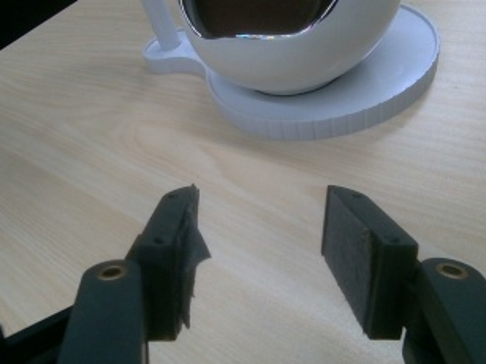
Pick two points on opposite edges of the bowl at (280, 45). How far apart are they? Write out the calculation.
Actual size ≈ 10.4 cm
Edges: (193, 47), (372, 47)
Size in the image = 372 - 193 = 179 px
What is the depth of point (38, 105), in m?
0.355
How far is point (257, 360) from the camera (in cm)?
14.4
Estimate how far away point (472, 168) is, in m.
0.177
